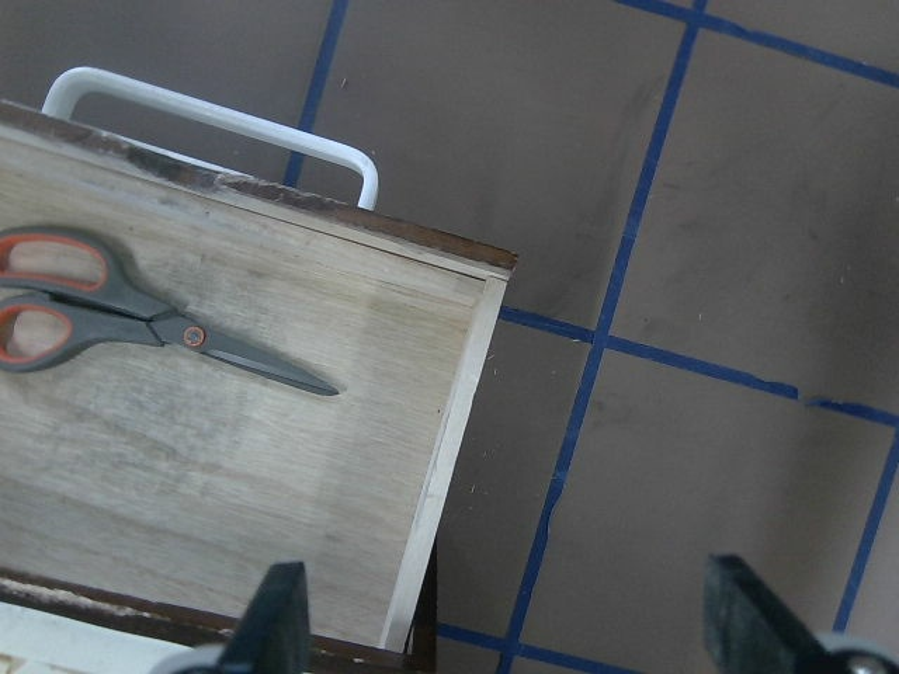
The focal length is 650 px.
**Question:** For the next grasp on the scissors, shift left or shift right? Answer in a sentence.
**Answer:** With respect to the fingers, the scissors is located on the left.

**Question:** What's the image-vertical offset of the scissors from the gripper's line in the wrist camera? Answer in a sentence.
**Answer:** In the wrist camera image, the vertical offset of the scissors from the gripper's pointing line is 5.6 centimeters up.

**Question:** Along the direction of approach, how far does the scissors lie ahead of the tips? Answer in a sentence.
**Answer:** Moving straight along its axis, the tool tip reaches the level of the scissors after 18.9 centimeters.

